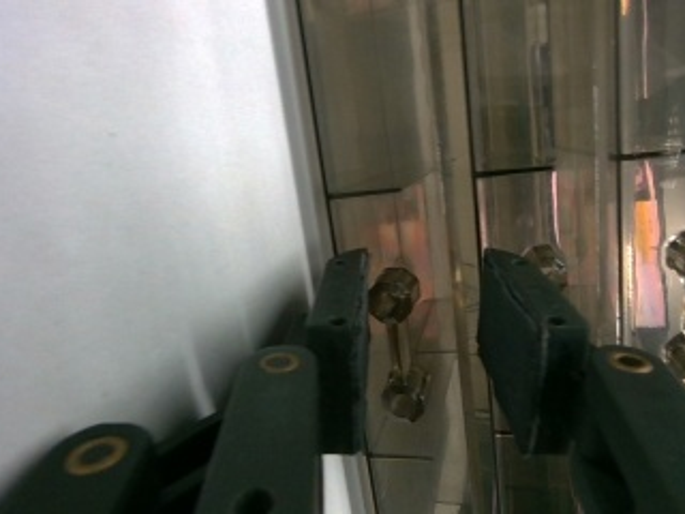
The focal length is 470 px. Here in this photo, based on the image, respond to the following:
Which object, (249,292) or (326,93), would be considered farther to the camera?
(326,93)

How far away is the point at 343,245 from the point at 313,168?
0.019 metres

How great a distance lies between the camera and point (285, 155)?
0.104m

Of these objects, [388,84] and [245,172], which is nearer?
[245,172]

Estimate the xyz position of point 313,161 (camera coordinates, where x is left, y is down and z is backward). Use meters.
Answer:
(0.007, -0.023, -0.113)

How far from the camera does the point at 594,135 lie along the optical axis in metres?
0.101

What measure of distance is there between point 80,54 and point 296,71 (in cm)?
6.1

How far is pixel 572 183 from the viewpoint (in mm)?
104

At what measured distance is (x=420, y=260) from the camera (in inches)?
4.05

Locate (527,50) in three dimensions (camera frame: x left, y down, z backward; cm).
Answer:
(-4.2, -4.7, -10.1)

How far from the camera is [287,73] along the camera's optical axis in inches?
4.22

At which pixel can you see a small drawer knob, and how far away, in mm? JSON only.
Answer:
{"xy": [397, 296], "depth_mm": 98}

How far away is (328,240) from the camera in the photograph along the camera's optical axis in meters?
0.106

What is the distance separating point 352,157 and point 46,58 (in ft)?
0.214

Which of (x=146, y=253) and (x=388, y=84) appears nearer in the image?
(x=146, y=253)

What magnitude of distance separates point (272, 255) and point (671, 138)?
9.0 centimetres

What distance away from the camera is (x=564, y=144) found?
10.3 centimetres

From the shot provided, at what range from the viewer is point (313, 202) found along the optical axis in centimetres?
10.2
